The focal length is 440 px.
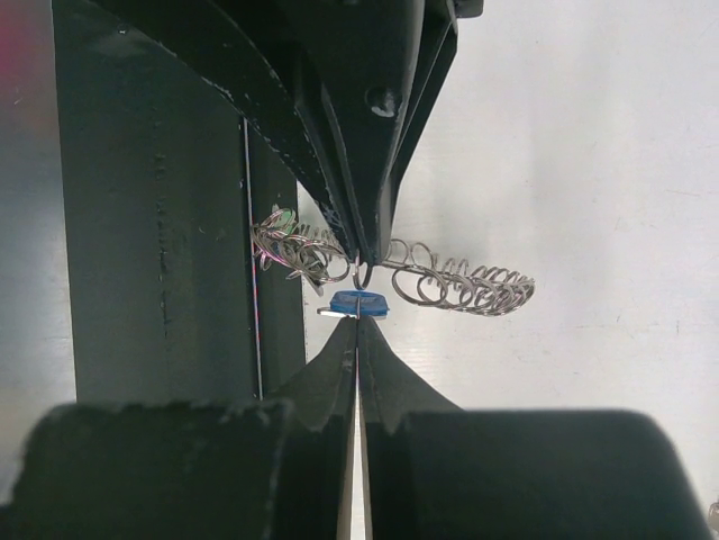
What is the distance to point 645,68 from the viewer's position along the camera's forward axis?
30.4 cm

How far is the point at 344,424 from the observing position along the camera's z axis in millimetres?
69

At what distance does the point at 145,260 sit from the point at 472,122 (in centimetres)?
25.0

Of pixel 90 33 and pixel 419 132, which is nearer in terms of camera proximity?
pixel 419 132

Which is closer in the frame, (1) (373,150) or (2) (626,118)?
(1) (373,150)

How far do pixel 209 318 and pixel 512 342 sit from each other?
0.711 ft

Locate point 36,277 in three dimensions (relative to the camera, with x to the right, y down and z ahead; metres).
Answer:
(-0.232, 0.001, 0.311)

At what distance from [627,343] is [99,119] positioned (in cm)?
40.6

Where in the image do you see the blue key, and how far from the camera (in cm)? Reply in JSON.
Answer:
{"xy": [357, 302], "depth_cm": 16.6}

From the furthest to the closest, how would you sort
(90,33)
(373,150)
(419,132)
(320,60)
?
(90,33), (419,132), (373,150), (320,60)

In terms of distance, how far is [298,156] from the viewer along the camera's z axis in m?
0.11

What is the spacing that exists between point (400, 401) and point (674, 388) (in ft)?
1.07

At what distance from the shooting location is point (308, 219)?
1.020 feet

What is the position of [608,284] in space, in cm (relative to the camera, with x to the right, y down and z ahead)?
(17.6, 0.6, 31.0)

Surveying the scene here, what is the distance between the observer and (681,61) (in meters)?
0.30

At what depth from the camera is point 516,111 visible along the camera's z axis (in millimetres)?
306

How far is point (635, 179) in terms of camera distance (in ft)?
1.01

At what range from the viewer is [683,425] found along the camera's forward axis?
0.31 meters
